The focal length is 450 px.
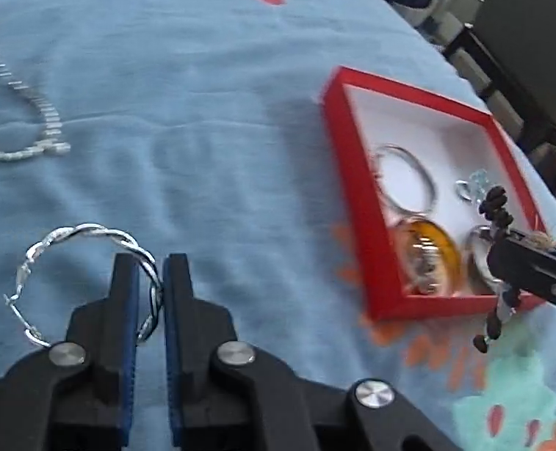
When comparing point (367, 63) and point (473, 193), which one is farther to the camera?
point (367, 63)

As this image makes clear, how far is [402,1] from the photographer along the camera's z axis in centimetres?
162.2

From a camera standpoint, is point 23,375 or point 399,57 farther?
point 399,57

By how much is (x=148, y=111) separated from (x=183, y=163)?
0.049 metres

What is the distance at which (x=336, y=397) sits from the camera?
77mm

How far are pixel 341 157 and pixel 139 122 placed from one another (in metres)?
0.154

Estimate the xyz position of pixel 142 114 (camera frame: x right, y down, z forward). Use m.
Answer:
(-0.088, -0.073, 0.279)

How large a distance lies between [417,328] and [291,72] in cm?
24.3

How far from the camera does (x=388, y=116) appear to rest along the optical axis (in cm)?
41.4

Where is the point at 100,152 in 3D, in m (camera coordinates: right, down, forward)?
(-0.103, -0.042, 0.247)

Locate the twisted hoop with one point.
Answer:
[78, 284]

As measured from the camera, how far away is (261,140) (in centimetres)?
31.9

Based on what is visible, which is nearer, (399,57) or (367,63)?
(367,63)

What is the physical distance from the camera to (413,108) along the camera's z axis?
41.5 centimetres

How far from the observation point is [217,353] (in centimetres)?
8.0

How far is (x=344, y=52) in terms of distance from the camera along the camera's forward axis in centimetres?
45.7

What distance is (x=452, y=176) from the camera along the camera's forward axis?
0.410 m

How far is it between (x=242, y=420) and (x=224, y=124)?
10.37 inches
